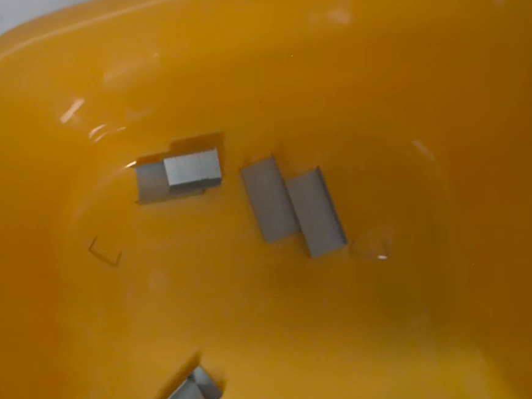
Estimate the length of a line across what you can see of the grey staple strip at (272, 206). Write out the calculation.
Actual span ≈ 2.6 cm
Endpoints: (256, 162), (283, 237)
Span in the image = √((283 - 256)² + (237 - 162)²) = 80 px
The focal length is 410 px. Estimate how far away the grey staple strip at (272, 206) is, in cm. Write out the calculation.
Depth = focal length · actual span / span in the image = 410 · 2.6 / 80 = 13.3 cm
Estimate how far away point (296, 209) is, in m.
0.142
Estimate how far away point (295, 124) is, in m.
0.142
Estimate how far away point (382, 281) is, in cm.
13.7
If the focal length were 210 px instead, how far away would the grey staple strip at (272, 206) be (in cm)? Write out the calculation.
Depth = focal length · actual span / span in the image = 210 · 2.6 / 80 = 6.8 cm
